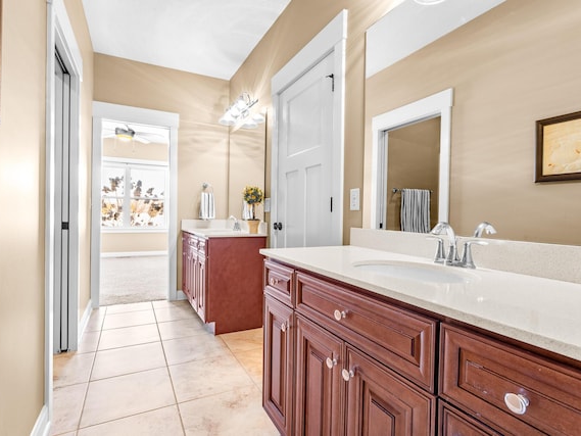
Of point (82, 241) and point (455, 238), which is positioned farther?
point (82, 241)

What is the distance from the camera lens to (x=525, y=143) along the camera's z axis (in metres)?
1.06

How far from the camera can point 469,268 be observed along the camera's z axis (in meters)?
1.12

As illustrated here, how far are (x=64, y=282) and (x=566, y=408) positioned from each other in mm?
2751

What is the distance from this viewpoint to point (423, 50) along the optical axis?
1419 millimetres

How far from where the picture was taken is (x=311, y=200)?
2208mm

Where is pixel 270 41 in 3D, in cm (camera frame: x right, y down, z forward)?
(-19, -159, 282)

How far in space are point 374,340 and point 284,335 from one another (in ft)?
1.88

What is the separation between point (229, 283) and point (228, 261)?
183 mm

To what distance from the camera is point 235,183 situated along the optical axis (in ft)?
11.8

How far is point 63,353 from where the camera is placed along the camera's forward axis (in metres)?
2.22

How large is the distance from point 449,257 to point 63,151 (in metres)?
2.57

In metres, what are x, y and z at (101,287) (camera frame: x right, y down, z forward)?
(-2.55, 0.94, 4.15)

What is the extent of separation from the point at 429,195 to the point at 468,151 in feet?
0.77

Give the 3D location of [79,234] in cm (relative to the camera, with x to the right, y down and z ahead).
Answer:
(-163, 13, 236)

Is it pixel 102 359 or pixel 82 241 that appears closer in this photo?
pixel 102 359

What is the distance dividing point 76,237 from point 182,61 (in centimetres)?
222

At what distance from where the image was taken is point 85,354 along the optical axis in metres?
2.20

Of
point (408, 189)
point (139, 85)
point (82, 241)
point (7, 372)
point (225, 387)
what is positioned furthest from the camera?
point (139, 85)

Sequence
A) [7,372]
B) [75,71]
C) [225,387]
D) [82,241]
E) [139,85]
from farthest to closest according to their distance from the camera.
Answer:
[139,85], [82,241], [75,71], [225,387], [7,372]

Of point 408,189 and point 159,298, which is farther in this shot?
point 159,298

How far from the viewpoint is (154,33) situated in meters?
2.87

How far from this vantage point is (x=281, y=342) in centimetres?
139
